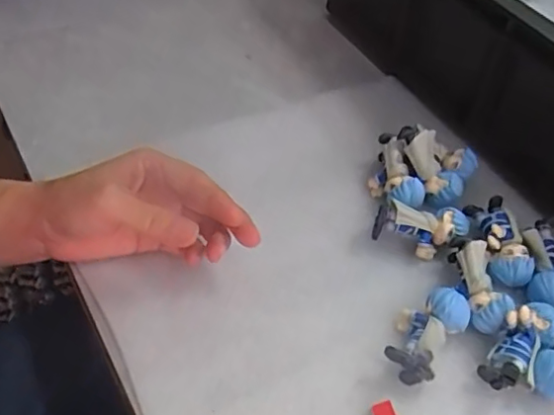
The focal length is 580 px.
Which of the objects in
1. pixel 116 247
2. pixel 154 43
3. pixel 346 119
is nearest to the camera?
pixel 116 247

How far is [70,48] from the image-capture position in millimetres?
542

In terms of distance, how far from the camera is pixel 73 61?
1.738 ft

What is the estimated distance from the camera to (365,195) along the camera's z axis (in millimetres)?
426

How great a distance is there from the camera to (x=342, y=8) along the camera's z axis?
21.78 inches

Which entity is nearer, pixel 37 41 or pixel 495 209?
pixel 495 209

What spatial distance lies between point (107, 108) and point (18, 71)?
9.1 centimetres

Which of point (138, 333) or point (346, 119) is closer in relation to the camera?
point (138, 333)

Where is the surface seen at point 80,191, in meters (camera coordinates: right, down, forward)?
(-0.110, -0.009, 0.332)

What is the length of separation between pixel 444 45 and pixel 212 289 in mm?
256

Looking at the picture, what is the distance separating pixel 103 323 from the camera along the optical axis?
0.348 m

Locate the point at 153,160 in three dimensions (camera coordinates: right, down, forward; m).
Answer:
(-0.074, -0.028, 0.352)

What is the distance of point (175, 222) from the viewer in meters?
0.329

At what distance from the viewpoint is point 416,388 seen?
32.6cm

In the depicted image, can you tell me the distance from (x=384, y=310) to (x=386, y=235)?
58 millimetres

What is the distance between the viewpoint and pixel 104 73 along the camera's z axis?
0.516 meters

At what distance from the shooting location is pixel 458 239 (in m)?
0.376

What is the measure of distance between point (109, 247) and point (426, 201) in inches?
8.67

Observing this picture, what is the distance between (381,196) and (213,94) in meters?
0.179

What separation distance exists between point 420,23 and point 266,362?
0.286 m

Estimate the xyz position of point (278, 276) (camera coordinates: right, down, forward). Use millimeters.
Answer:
(1, 45, 377)

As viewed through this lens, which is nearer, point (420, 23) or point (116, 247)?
point (116, 247)

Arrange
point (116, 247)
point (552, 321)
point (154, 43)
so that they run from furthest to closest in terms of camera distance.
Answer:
point (154, 43) > point (116, 247) > point (552, 321)
